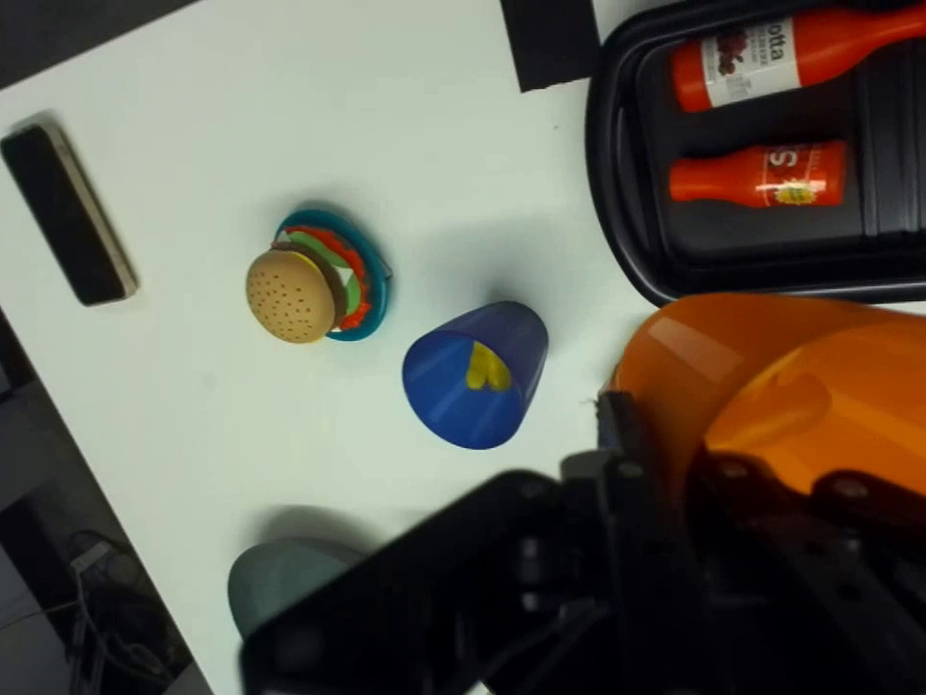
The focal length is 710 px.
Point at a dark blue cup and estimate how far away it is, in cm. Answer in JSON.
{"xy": [473, 416], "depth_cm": 43.9}
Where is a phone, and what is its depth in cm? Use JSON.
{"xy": [40, 160], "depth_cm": 55.8}
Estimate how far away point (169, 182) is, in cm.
53.1
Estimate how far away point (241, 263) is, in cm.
53.9
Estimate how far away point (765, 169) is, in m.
0.342
